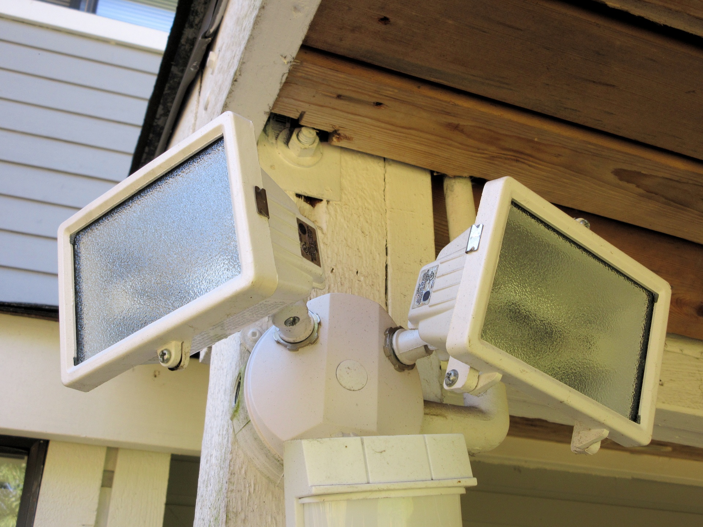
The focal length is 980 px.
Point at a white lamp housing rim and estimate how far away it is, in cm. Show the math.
Position in the image: (226, 299)
Edges: (62, 377), (281, 190)
Size in the image = sqrt((281 - 62)**2 + (377 - 190)**2) = 288 px
True size ~ 16.7 cm
Depth = focal length * true size / size in the image = 980 * 16.7 / 288 = 56.8 cm
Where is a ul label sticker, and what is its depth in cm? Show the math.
Position in the image: (308, 242)
Edges: (298, 218), (320, 266)
Size in the image = sqrt((320 - 298)**2 + (266 - 218)**2) = 53 px
True size ~ 3.3 cm
Depth = focal length * true size / size in the image = 980 * 3.3 / 53 = 61.0 cm
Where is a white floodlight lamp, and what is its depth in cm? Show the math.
Position in the image: (181, 257)
Edges: (62, 346), (275, 185)
Size in the image = sqrt((275 - 62)**2 + (346 - 185)**2) = 267 px
True size ~ 15.9 cm
Depth = focal length * true size / size in the image = 980 * 15.9 / 267 = 58.4 cm
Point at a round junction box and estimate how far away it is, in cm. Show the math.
Position in the image: (333, 380)
Edges: (244, 397), (415, 369)
Size in the image = sqrt((415 - 244)**2 + (397 - 369)**2) = 173 px
True size ~ 11.6 cm
Depth = focal length * true size / size in the image = 980 * 11.6 / 173 = 65.7 cm
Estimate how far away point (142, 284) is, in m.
0.597
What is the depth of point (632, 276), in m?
0.648
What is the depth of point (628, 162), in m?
0.838
